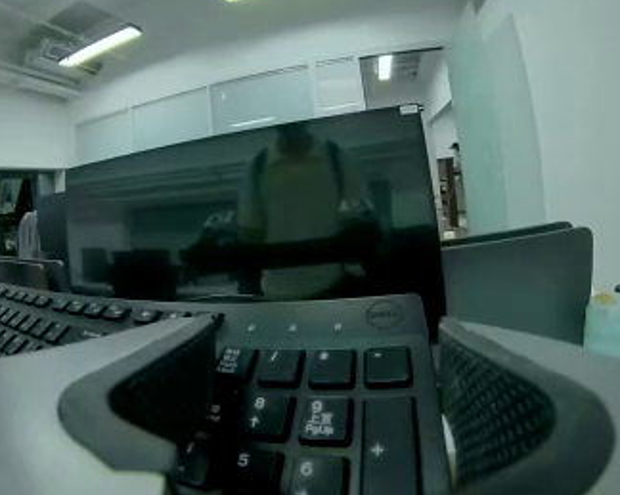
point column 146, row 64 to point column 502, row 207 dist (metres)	4.06
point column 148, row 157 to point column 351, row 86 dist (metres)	2.62
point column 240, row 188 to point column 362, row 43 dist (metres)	2.81
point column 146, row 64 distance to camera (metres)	2.79
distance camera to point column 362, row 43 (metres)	2.34
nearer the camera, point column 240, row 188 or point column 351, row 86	point column 240, row 188
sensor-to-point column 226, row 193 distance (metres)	0.37
